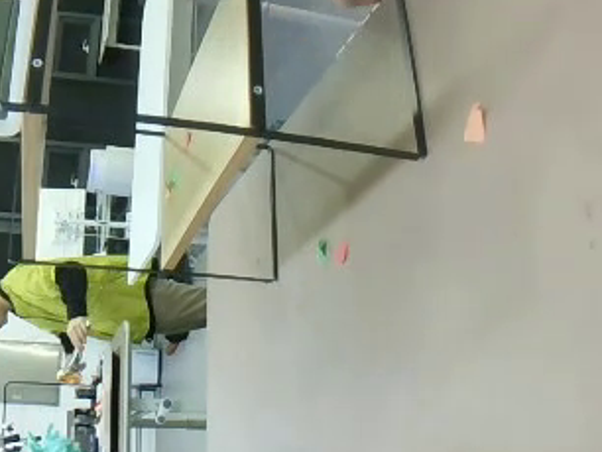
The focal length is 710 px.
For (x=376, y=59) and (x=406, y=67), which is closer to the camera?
(x=406, y=67)

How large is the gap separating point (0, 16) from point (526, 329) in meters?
0.506

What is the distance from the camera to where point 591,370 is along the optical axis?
0.401 metres

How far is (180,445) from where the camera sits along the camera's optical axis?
366.1 centimetres

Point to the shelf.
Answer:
(207, 142)

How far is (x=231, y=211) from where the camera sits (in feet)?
3.993

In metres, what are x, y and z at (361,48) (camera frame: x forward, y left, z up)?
(0.762, -0.068, 0.197)

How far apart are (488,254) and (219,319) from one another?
2.577 feet

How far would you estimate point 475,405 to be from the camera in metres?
0.512

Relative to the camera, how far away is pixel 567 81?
1.459 feet

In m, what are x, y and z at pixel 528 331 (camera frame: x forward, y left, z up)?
(0.464, -0.157, -0.069)

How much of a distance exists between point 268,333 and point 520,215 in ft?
1.842

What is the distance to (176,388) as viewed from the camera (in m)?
4.892

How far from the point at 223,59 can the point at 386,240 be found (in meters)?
0.232

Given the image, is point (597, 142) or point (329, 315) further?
point (329, 315)

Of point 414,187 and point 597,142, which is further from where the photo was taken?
point 414,187

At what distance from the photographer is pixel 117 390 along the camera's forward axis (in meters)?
2.392

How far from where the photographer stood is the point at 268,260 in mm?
1012
